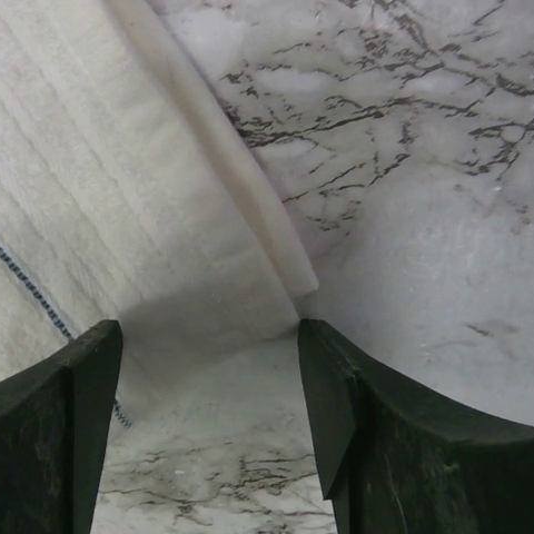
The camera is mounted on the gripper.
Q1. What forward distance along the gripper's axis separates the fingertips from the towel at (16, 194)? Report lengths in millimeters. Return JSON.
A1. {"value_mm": 35}

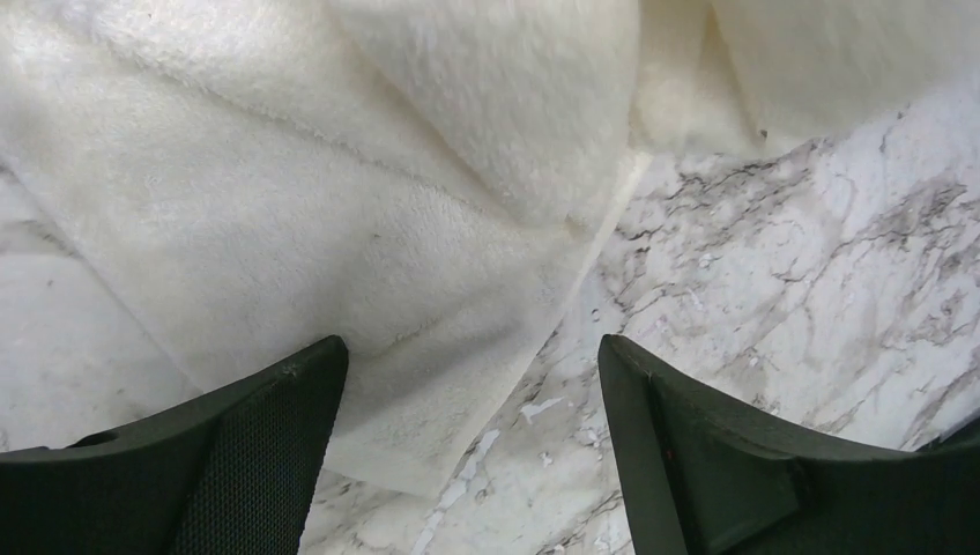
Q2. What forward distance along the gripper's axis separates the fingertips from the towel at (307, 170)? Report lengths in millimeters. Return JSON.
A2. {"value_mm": 28}

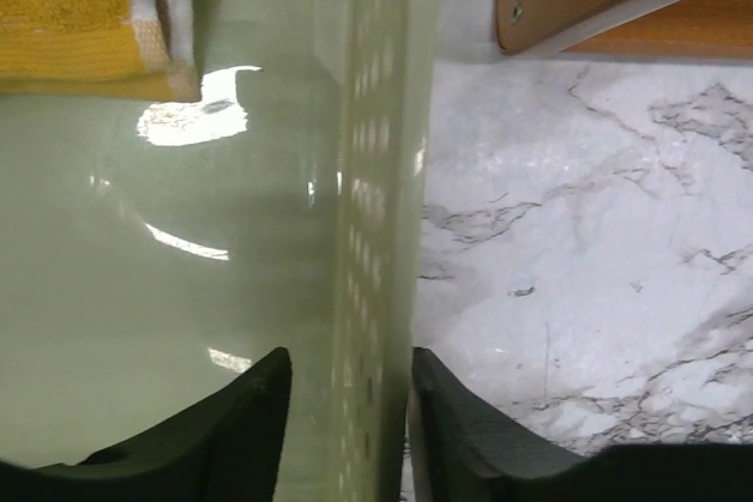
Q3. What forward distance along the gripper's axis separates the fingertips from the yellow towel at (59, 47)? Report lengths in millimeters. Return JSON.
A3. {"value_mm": 50}

